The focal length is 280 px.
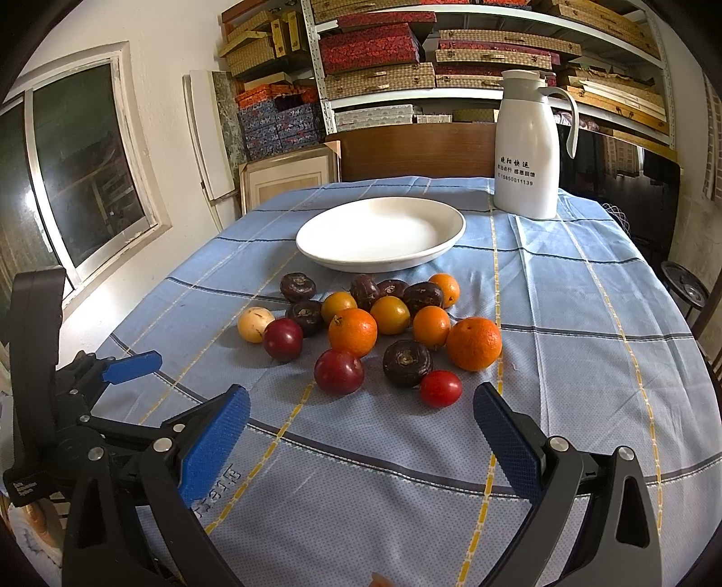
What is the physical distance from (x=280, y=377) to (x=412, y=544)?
18.4 centimetres

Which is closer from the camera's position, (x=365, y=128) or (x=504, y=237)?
(x=504, y=237)

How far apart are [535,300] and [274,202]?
0.71 metres

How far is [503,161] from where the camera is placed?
0.43m

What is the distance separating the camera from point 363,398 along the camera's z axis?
0.714 ft

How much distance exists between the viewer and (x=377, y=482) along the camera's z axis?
158 mm

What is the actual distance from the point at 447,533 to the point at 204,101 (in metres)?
1.85

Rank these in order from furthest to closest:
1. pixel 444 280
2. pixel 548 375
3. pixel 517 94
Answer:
pixel 517 94 > pixel 444 280 > pixel 548 375

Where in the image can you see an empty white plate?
(342, 257)

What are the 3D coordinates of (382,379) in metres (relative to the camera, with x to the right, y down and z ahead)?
(0.016, 0.061, 0.231)

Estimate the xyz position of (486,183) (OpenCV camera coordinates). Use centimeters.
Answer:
(32.3, -32.6, 62.8)

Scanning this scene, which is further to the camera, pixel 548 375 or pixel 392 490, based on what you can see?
pixel 548 375

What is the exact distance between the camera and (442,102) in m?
1.05

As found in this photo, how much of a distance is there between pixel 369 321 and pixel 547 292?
22.3 centimetres

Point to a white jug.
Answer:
(525,144)

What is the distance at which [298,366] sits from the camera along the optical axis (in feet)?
0.84

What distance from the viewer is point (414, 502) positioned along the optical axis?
0.14 metres

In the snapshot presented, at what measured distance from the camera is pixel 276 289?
37.5cm

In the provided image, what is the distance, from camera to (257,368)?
261mm
